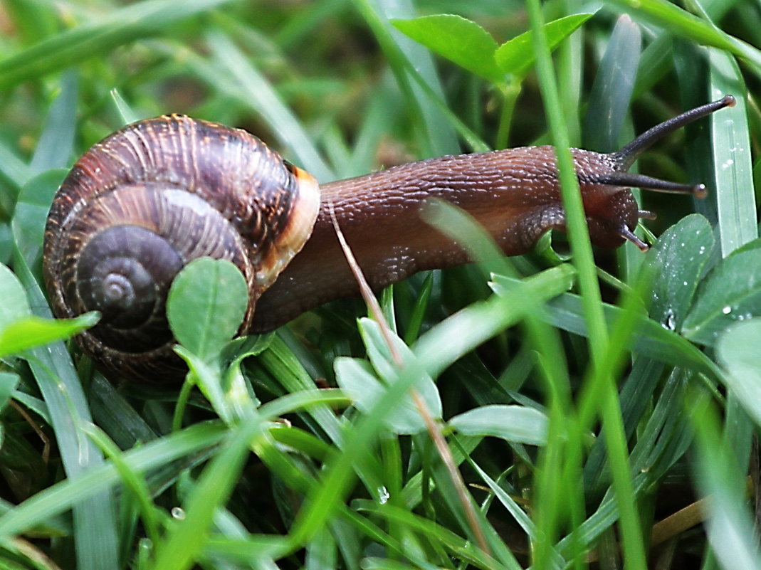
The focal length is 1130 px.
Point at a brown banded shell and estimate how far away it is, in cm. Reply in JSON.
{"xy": [166, 229], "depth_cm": 9.5}
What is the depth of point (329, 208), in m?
0.10
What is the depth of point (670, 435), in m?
0.08
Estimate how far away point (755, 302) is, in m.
0.08
